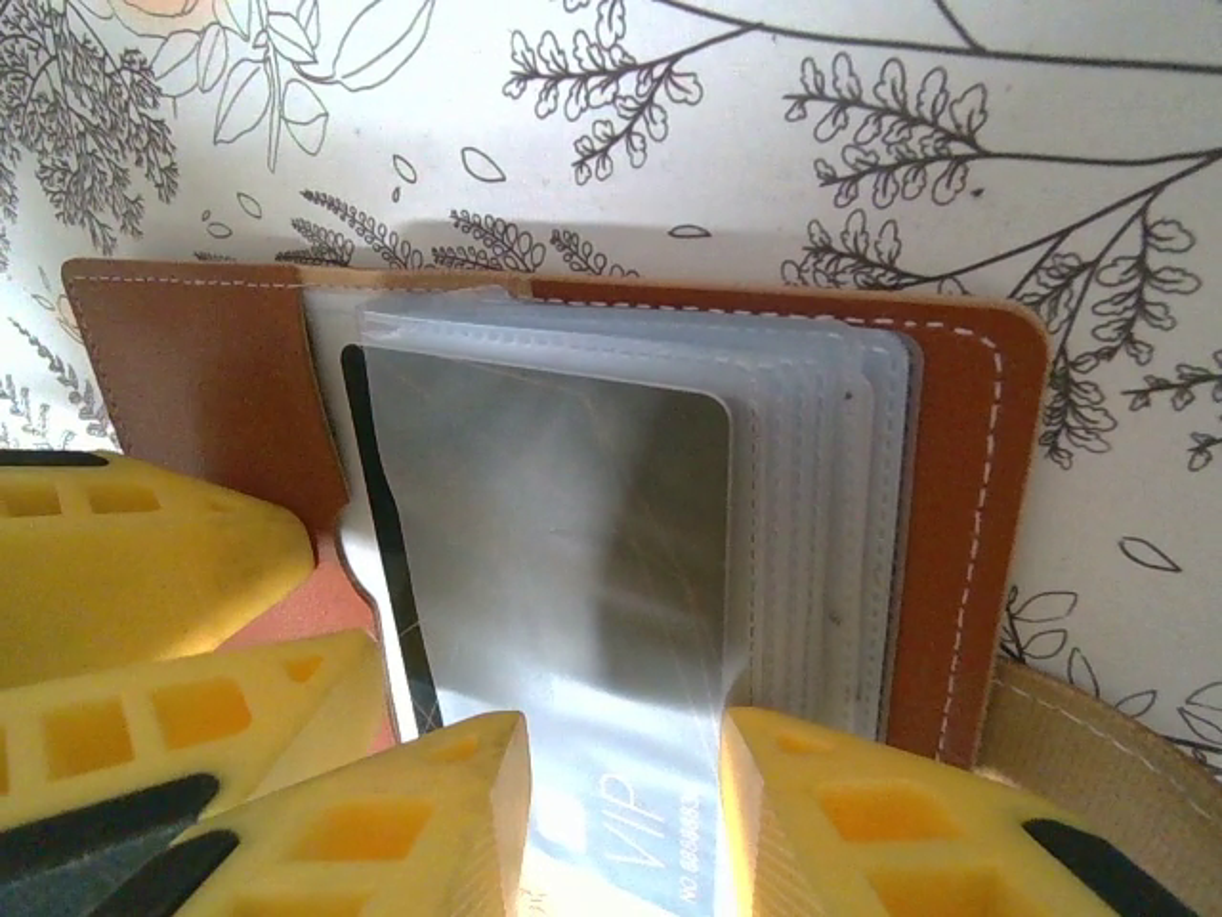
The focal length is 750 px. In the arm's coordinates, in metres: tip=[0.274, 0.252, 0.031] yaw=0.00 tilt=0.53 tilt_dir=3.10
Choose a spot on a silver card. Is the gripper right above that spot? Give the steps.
Silver card: pixel (554, 554)
Going straight down, the gripper lands at: (644, 718)
Gap right in the image ≈ -0.012 m
Gap up in the image ≈ 0.022 m
Image right, in the arm's axes = (cos(yaw), sin(yaw)) = (cos(0.00), sin(0.00)) = (1.000, 0.000)
Image up, in the arm's axes = (-sin(yaw), cos(yaw)) = (0.000, 1.000)
Move = gap right × image right + gap up × image up = -0.012 × (1.000, 0.000) + 0.022 × (0.000, 1.000) = (-0.012, 0.022) m
New position = tip + move = (0.274, 0.252) + (-0.012, 0.022) = (0.262, 0.274) m
Length of the move = √((-0.012)² + 0.022²) = 0.025 m
Lined up (within 0.02 m)? 0.025 ≥ 0.02, so no
